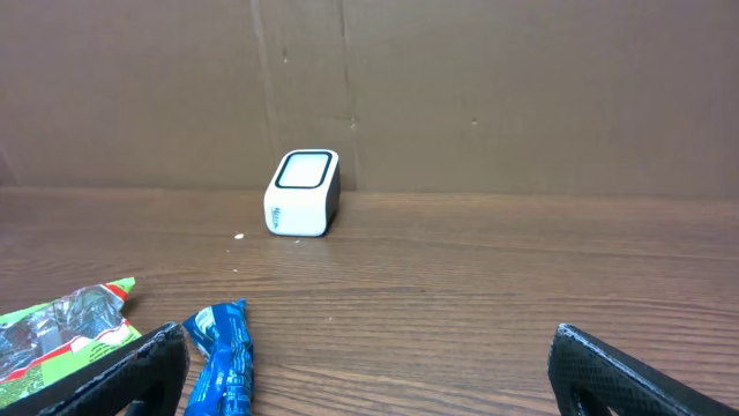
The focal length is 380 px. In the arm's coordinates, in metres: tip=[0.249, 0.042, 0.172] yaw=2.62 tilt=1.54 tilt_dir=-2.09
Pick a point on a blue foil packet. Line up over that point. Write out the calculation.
Blue foil packet: at (216, 325)
Where the gripper would land: below the image
Gap right in the image ≈ -0.137 m
Gap up in the image ≈ 0.165 m
Image right, in the arm's axes = (cos(yaw), sin(yaw)) = (cos(2.62), sin(2.62)) = (-0.867, 0.498)
Image up, in the arm's axes = (-sin(yaw), cos(yaw)) = (-0.498, -0.867)
Move = gap right × image right + gap up × image up = -0.137 × (-0.867, 0.498) + 0.165 × (-0.498, -0.867) = (0.037, -0.211) m
Target = tip + move = (0.249, 0.042) + (0.037, -0.211) = (0.286, -0.169) m
Distance to move = √(0.037² + (-0.211)²) = 0.214 m
Lined up before moving (within 0.02 m)? 0.214 ≥ 0.02, so no
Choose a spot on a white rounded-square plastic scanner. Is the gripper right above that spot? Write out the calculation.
White rounded-square plastic scanner: at (301, 195)
Where the gripper would land: below the image
Gap right in the image ≈ -0.102 m
Gap up in the image ≈ 0.396 m
Image right, in the arm's axes = (cos(yaw), sin(yaw)) = (cos(2.62), sin(2.62)) = (-0.867, 0.498)
Image up, in the arm's axes = (-sin(yaw), cos(yaw)) = (-0.498, -0.867)
Move = gap right × image right + gap up × image up = -0.102 × (-0.867, 0.498) + 0.396 × (-0.498, -0.867) = (-0.109, -0.394) m
Target = tip + move = (0.249, 0.042) + (-0.109, -0.394) = (0.140, -0.352) m
Distance to move = √((-0.109)² + (-0.394)²) = 0.409 m
Lined up (within 0.02 m)? 0.409 ≥ 0.02, so no
